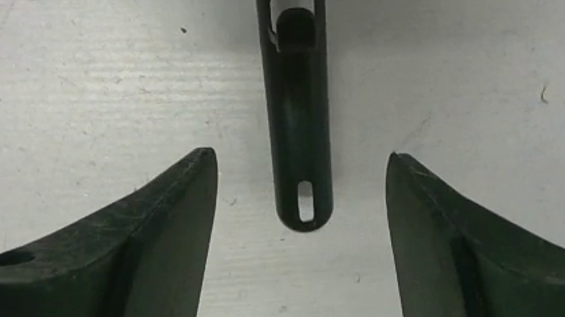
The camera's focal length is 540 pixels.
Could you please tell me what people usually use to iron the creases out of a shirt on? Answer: An ironing board
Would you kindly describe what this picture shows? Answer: A long black object with a rounded, slotted end lies on a pale surface, with dark gripper fingers on either side of it.
Under 3 cm from my fingertips to the black slotted plastic scoop at pixel (292, 99)? Answer: No
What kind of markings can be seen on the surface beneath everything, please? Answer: Faint streaks and small dark specks
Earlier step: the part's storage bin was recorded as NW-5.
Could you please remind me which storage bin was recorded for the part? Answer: NW-5
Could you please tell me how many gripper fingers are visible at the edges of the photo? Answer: There are two gripper fingers visible.
